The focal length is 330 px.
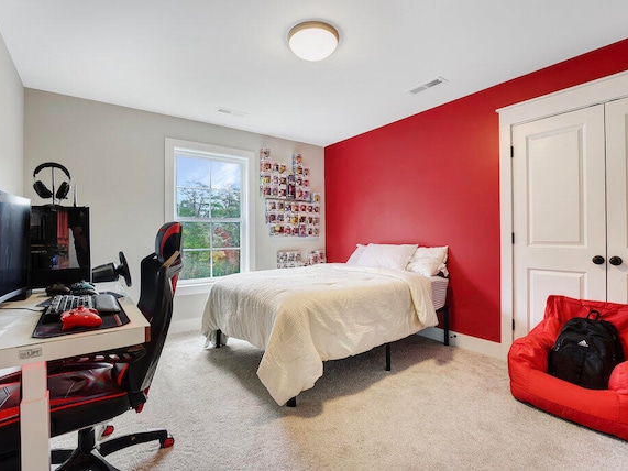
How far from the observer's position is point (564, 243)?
2587 millimetres

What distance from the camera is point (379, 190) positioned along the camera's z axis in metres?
4.15

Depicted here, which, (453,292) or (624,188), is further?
(453,292)

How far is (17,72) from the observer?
2.63 meters

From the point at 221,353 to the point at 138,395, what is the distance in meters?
1.83

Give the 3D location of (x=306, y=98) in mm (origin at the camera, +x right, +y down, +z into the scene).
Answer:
(-76, -1348, 3200)

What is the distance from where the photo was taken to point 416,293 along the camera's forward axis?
286cm

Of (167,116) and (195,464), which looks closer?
(195,464)

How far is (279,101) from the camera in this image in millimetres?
3271

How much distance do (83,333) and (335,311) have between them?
1600mm

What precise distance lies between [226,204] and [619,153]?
3.75 metres

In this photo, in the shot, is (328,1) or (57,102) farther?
(57,102)

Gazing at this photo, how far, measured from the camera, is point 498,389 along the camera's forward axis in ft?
7.69

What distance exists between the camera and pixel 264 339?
2.25 m

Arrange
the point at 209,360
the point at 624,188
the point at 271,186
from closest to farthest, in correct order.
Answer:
the point at 624,188 → the point at 209,360 → the point at 271,186

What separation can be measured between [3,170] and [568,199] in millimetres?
4145

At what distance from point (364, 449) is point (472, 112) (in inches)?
119

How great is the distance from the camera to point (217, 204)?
13.3 ft

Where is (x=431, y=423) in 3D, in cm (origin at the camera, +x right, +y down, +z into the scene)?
(70, 111, 194)

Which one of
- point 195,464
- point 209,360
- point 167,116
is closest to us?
point 195,464

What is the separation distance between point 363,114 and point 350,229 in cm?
158

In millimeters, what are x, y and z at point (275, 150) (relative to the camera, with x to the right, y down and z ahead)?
(-528, -1169, 4454)

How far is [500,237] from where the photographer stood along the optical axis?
296 centimetres
